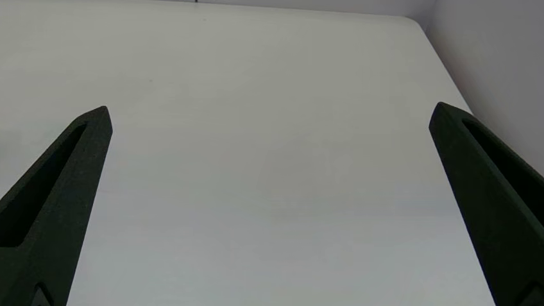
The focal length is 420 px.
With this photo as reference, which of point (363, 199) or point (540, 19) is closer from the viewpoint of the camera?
point (363, 199)

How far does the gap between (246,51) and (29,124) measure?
1.018 ft

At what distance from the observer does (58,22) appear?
617 mm

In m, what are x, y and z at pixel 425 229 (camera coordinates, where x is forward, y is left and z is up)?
(0.396, -0.139, -0.070)

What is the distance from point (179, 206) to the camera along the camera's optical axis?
381 mm

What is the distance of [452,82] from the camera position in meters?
0.597

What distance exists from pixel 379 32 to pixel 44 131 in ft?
1.739

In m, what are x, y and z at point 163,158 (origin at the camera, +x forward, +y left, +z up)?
(0.425, 0.114, -0.005)

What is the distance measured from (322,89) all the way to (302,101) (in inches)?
1.62

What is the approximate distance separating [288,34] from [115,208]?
16.30 inches

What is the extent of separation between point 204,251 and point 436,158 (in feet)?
0.907

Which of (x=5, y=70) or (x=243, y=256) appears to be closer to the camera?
(x=243, y=256)

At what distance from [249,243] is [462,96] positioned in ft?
1.238

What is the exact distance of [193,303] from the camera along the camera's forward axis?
315 mm

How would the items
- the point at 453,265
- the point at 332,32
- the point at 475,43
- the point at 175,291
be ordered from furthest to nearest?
the point at 332,32 → the point at 475,43 → the point at 453,265 → the point at 175,291

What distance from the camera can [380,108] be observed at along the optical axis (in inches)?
20.91

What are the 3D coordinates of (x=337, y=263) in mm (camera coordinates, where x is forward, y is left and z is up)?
(357, -54, -93)

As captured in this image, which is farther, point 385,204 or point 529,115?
point 529,115

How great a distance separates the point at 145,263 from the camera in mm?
333

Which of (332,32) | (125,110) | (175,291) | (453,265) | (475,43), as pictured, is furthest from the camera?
(332,32)

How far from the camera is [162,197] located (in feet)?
1.266

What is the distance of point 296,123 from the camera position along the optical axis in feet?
1.611

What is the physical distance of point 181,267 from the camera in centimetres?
33.6
